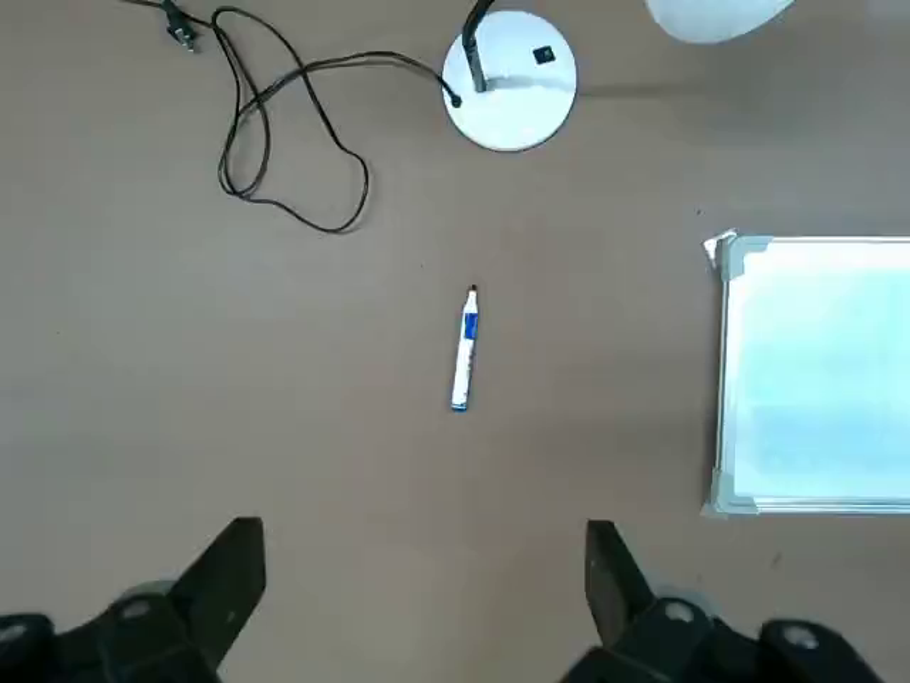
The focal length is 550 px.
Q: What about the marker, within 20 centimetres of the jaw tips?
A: No
